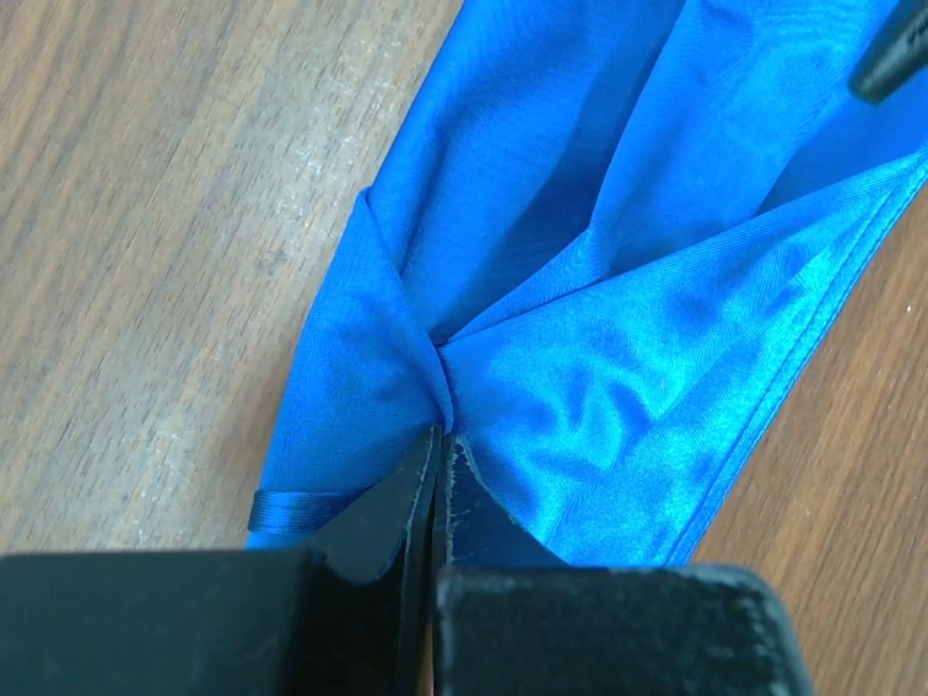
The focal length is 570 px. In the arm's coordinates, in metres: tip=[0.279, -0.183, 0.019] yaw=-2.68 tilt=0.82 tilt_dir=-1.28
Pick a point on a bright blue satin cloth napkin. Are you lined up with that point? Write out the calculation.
Bright blue satin cloth napkin: pixel (630, 203)
Going straight down, the gripper lands at: (439, 441)
Gap right in the picture ≈ 0.054 m
Gap up in the picture ≈ 0.066 m
Picture right, in the arm's axes = (cos(yaw), sin(yaw)) = (cos(-2.68), sin(-2.68)) = (-0.895, -0.445)
Picture up, in the arm's axes = (-sin(yaw), cos(yaw)) = (0.445, -0.895)
Move = gap right × picture right + gap up × picture up = 0.054 × (-0.895, -0.445) + 0.066 × (0.445, -0.895) = (-0.019, -0.083) m
Target = tip + move = (0.279, -0.183) + (-0.019, -0.083) = (0.260, -0.266) m
Distance to move = √((-0.019)² + (-0.083)²) = 0.085 m
Lined up (within 0.02 m)? 0.085 ≥ 0.02, so no
